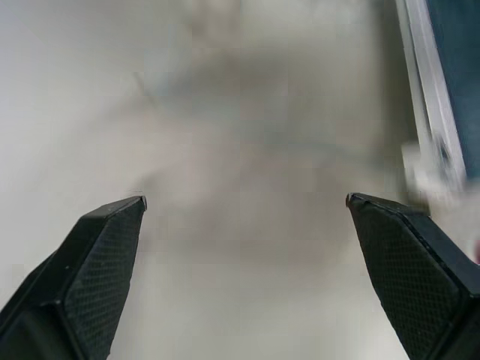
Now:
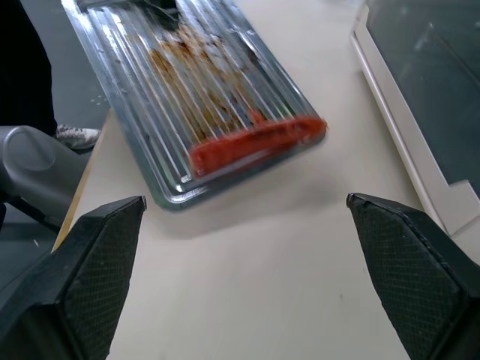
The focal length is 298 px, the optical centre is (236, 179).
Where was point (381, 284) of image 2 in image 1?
on the gripper
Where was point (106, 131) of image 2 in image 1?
out of view
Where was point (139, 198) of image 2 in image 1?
on the gripper
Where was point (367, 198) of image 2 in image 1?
on the gripper
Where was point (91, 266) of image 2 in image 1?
on the gripper
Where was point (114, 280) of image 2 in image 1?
on the gripper
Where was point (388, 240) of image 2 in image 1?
on the gripper
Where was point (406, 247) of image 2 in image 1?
on the gripper
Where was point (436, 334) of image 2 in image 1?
on the gripper
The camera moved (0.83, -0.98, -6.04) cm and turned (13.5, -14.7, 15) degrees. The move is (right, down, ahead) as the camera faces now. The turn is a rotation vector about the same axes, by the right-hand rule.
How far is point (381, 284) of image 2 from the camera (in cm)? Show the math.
Same point in image 1: it moves with the camera, so can't triangulate
Estimated depth ≈ 8.2 cm
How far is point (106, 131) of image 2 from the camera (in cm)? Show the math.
Same point in image 1: out of view, so can't triangulate
Estimated depth ≈ 23.8 cm
